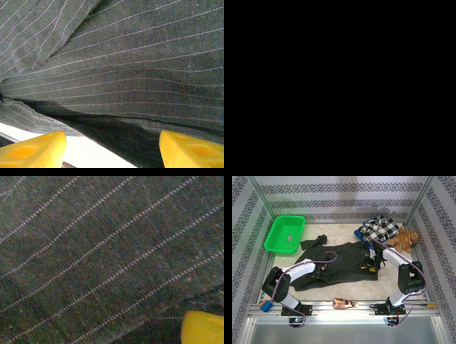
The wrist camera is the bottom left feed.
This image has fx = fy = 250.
Question: Along the hand's own axes, what displacement gets it to the pinstriped cloth seen at (96, 203)?
A) right 0.3 cm, up 4.1 cm and forward 1.5 cm
B) right 0.3 cm, down 4.1 cm and forward 1.5 cm
Answer: A) right 0.3 cm, up 4.1 cm and forward 1.5 cm

